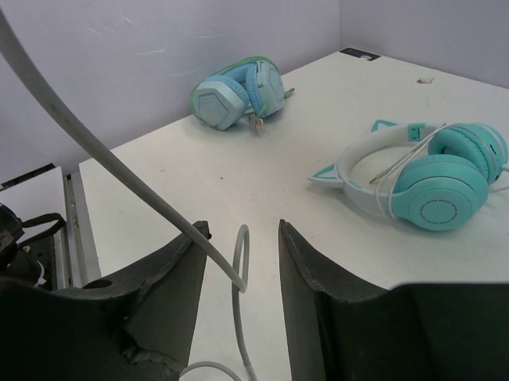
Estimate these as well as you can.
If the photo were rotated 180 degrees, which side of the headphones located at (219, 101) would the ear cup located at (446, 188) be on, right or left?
Left.

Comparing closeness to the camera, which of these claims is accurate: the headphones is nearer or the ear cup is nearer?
The ear cup is nearer.

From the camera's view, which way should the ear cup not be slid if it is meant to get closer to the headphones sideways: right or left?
Right.

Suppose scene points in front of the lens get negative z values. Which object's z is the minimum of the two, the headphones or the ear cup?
The headphones.

